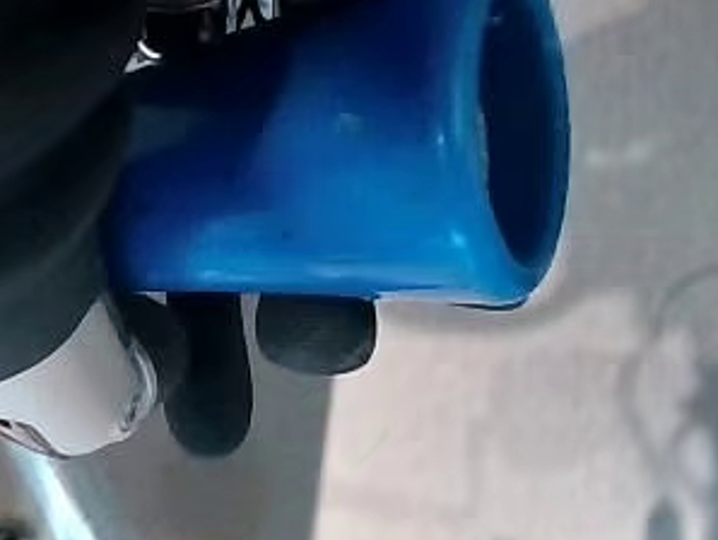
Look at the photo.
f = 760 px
**Depth estimate for the spot at pixel column 61, row 54, please. Report lengths in cm.**
6.1 cm

**Which is at a greater distance from the camera, the spot at pixel column 538, row 230 or the spot at pixel column 661, row 184?**
the spot at pixel column 661, row 184

**What's the range from the camera to the spot at pixel column 613, row 444 (cm)?**
50.1 cm

